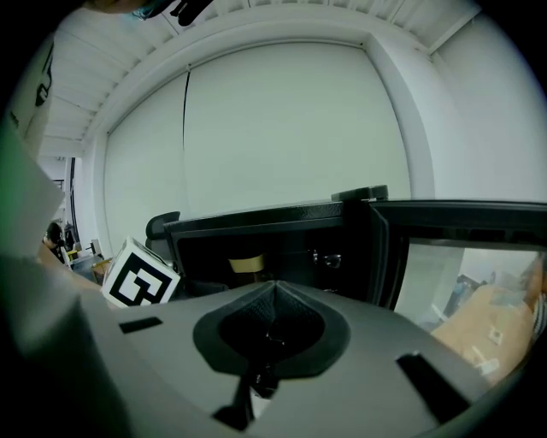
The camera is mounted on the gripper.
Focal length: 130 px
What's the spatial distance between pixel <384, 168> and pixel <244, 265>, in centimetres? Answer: ~106.5 cm
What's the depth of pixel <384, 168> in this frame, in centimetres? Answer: 72.8 cm, roughly.
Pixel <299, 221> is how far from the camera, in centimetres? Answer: 17.8 cm.
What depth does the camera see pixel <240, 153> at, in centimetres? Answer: Looks like 79.9 cm.
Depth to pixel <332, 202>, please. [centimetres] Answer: Pixel <332, 202> sits about 16.8 cm away.
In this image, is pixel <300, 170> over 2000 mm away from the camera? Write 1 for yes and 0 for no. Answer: 0
